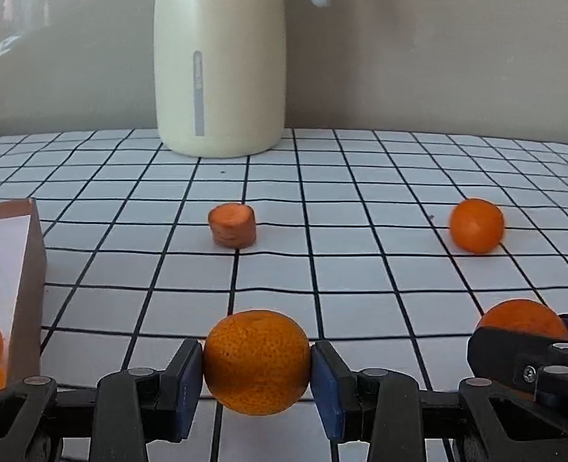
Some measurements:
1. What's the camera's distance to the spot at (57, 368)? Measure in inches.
8 in
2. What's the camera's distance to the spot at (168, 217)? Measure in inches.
13 in
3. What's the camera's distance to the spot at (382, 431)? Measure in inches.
3 in
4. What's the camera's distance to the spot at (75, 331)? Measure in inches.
9 in
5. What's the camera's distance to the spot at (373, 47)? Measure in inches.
21 in
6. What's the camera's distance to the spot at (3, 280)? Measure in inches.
10 in
